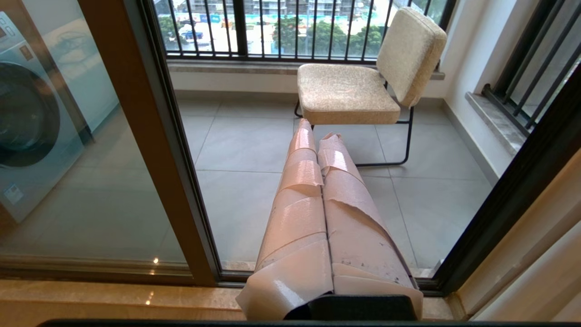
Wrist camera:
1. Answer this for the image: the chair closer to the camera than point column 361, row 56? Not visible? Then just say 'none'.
Yes.
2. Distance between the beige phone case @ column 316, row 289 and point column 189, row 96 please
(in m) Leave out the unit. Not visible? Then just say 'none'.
none
